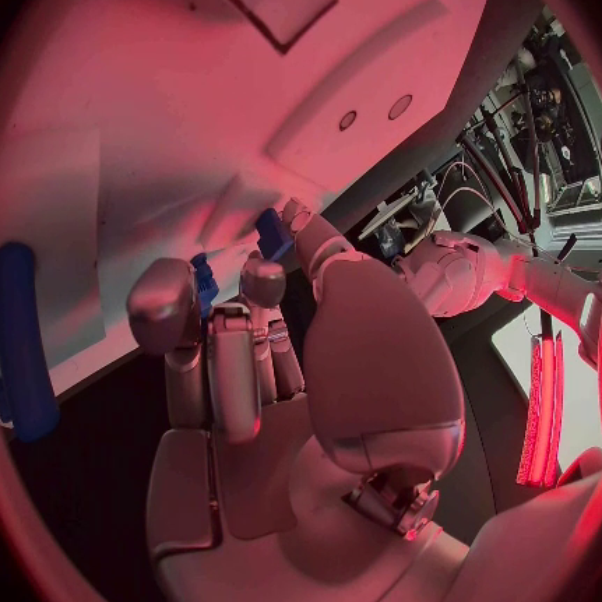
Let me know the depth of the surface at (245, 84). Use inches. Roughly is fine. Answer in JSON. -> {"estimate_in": 2}
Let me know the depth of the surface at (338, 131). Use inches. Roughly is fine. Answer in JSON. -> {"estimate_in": 4}
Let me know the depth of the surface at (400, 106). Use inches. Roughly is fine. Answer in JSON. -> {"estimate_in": 4}
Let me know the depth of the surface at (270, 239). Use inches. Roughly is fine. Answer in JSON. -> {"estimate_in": 5}
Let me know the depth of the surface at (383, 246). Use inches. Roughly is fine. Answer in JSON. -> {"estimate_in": 76}
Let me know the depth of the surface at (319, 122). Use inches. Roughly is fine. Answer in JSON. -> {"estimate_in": 3}
